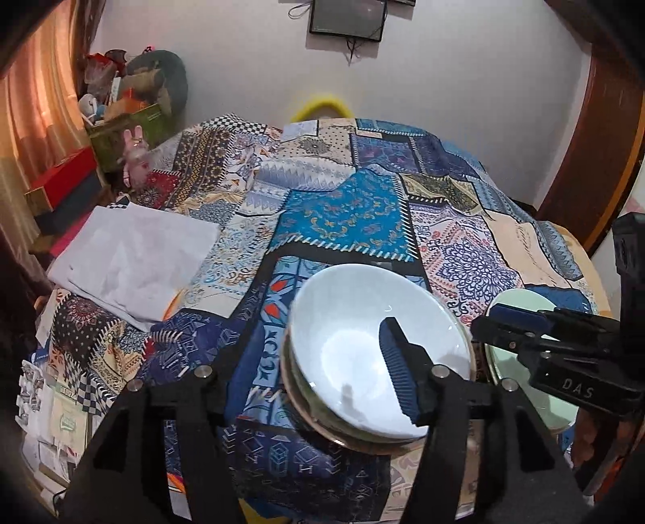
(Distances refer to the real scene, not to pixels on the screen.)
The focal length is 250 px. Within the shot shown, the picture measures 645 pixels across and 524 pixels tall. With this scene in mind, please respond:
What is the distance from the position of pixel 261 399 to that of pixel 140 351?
266mm

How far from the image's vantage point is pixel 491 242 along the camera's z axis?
0.358m

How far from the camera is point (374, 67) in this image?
1.091 m

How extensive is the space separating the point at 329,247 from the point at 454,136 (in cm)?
163.1

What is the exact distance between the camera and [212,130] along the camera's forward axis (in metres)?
0.695

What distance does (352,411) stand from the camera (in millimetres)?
136

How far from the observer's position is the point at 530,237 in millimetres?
385

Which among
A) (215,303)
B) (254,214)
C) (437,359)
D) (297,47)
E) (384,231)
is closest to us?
(437,359)

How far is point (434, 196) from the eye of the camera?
448 mm

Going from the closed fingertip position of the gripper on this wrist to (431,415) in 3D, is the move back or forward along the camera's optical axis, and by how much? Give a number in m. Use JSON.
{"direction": "back", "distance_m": 0.070}

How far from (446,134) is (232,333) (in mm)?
1752

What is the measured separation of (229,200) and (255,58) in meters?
1.090

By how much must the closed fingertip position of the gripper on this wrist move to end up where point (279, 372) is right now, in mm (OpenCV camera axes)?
(-36, 58, 57)

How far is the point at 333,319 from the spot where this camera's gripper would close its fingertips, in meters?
0.053

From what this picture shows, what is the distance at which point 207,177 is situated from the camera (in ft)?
2.291

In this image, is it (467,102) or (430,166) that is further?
(467,102)

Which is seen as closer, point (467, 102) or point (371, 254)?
point (371, 254)

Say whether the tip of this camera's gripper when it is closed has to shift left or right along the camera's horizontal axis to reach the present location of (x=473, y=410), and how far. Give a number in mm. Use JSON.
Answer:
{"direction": "right", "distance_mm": 49}

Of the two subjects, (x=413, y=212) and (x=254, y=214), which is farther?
(x=254, y=214)

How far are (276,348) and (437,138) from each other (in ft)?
2.823

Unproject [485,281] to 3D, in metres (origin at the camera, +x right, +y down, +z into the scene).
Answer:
(0.210, 0.027, 0.270)

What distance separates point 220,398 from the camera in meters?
0.064

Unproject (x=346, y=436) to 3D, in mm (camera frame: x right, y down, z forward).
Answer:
(13, 105, 119)

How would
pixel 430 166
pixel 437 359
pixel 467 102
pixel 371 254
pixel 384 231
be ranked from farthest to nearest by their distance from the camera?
pixel 467 102
pixel 430 166
pixel 384 231
pixel 371 254
pixel 437 359

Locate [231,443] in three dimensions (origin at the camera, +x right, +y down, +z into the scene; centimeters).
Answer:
(-7.1, 14.3, 14.4)

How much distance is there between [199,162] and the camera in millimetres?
689

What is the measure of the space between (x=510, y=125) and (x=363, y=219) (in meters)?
1.849
